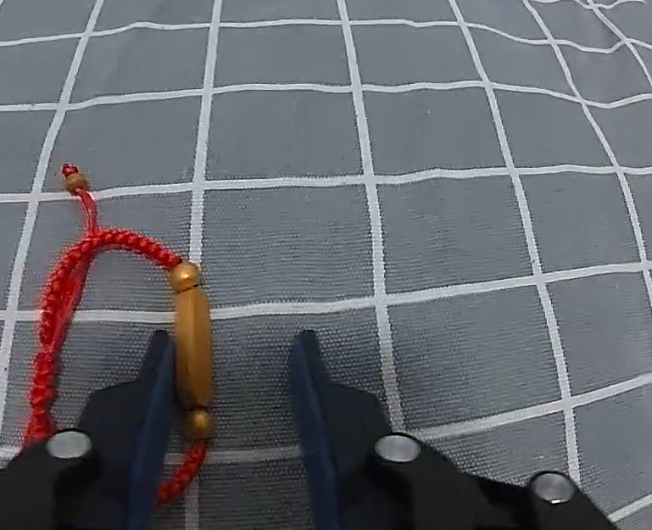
- what depth is the surface at 631,265 at
Use m.
- 0.156m
- Measure the surface at 244,36 to the surface at 631,265, straight line. Use m.
- 0.159m
- Could you tell me how far apart the surface at 139,180 and the surface at 626,464 really are? Use m.
- 0.168m
- The surface at 147,189 or the surface at 244,36, farther from camera?
- the surface at 244,36
- Under 0.09m from the camera, the surface at 370,145?
- nope
